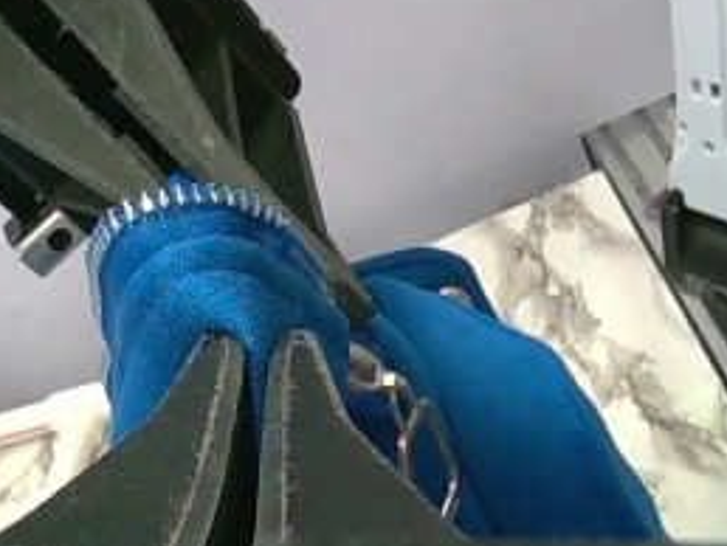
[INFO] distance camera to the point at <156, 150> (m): 0.203
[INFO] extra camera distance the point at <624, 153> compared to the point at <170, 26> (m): 0.620
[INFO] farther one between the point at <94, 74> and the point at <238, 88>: point at <238, 88>
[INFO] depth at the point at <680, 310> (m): 0.719
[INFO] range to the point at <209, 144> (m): 0.198
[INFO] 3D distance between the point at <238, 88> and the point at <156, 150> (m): 0.047
